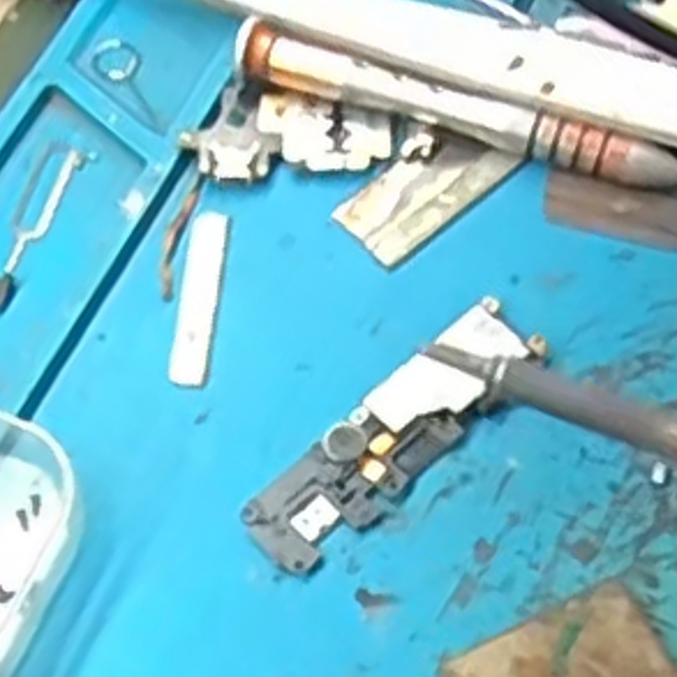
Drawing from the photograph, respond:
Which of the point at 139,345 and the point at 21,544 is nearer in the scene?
the point at 21,544

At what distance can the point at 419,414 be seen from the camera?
0.795 ft

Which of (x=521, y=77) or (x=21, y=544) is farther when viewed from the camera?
(x=521, y=77)

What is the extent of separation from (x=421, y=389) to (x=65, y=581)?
0.073m

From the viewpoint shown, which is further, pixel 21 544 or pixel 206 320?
pixel 206 320

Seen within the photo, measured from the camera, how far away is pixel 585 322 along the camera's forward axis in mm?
255

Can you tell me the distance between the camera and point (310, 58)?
27.5 cm

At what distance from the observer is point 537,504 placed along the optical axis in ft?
0.774

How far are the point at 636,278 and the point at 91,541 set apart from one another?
11.7 centimetres

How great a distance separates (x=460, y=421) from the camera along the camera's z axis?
24.3 centimetres

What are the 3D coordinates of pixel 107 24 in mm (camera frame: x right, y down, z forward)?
(-50, -68, 294)

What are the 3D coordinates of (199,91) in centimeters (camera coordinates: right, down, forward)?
(-2.9, -5.2, 28.2)

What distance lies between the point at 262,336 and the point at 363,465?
1.38 inches

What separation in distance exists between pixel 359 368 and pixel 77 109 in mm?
87

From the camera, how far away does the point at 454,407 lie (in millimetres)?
242

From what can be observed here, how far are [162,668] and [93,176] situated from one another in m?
0.108

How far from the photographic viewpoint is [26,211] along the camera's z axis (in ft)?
0.899

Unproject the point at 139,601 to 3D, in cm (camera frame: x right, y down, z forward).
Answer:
(-3.5, 4.6, 22.7)

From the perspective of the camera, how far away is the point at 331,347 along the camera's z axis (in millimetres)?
255

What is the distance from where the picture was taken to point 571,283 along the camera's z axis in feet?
0.851

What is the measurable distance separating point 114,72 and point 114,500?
0.100 meters
